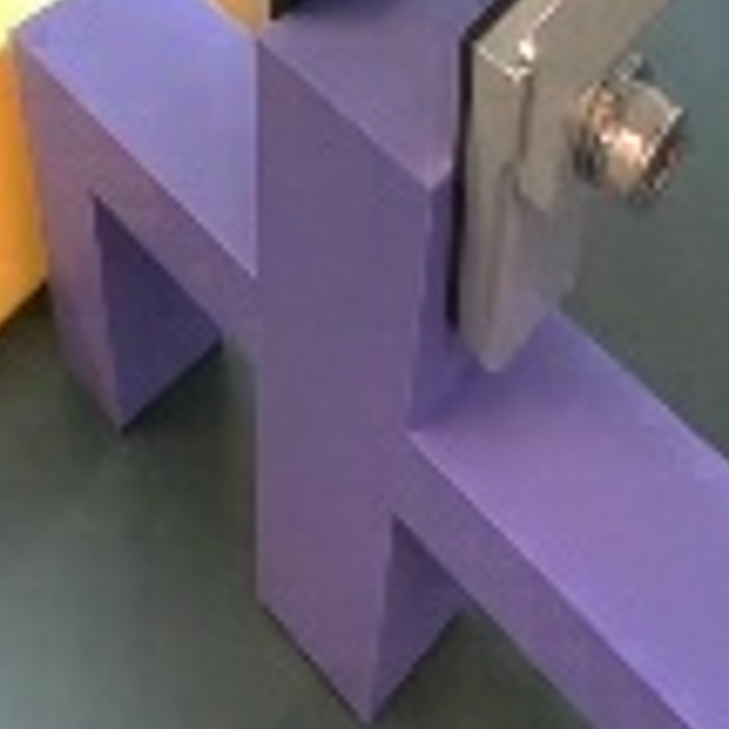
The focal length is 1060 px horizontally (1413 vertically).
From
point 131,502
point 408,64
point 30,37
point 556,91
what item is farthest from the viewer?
point 131,502

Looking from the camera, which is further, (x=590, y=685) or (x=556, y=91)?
(x=590, y=685)

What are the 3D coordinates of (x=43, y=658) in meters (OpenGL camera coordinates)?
(-0.062, -0.042, -0.200)

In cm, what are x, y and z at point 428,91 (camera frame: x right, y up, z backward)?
(0.8, 2.6, -13.4)

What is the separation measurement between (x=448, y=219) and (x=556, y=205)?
0.015 metres

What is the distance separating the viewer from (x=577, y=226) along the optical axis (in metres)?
0.142

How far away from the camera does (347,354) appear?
0.504 feet

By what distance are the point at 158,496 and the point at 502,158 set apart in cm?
12.1

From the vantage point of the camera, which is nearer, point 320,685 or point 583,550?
point 583,550

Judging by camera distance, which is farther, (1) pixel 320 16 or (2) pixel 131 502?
(2) pixel 131 502

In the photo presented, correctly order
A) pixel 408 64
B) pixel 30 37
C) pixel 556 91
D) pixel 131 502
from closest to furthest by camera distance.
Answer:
1. pixel 556 91
2. pixel 408 64
3. pixel 30 37
4. pixel 131 502

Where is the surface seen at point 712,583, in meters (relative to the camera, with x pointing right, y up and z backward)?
(0.047, -0.022, -0.142)

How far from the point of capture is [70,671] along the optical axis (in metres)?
0.199

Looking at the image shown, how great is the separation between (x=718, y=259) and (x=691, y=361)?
0.092ft

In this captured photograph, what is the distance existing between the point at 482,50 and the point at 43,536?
5.30 inches

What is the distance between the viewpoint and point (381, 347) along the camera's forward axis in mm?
146

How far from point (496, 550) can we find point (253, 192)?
6.1cm

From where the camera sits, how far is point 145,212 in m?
0.182

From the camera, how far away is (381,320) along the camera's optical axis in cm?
14.4

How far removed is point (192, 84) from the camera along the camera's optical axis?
18.7 cm

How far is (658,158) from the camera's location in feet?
0.386

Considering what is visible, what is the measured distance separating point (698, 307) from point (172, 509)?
0.132 meters

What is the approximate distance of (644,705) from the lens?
137mm
